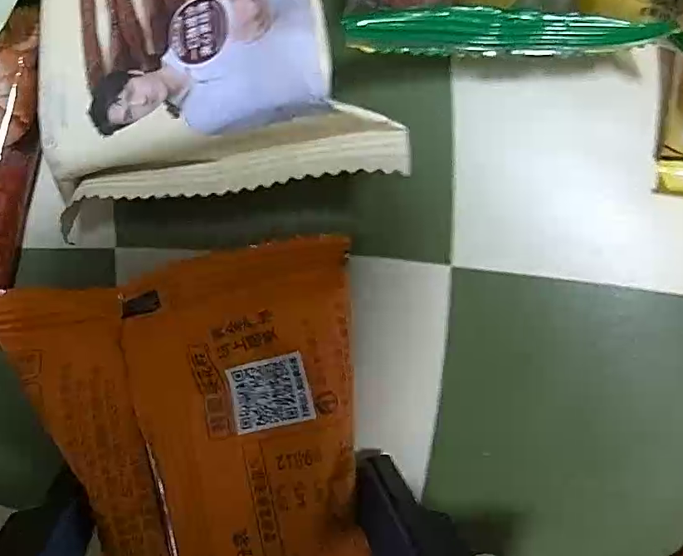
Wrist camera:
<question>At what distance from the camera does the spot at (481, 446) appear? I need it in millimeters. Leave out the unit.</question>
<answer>101</answer>
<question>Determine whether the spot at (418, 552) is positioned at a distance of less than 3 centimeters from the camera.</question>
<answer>No</answer>
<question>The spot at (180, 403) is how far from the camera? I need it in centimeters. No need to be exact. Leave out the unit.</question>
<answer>9</answer>
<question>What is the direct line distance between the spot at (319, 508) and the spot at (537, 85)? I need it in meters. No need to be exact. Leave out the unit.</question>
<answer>0.10</answer>
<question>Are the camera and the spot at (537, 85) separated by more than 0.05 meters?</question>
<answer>Yes</answer>
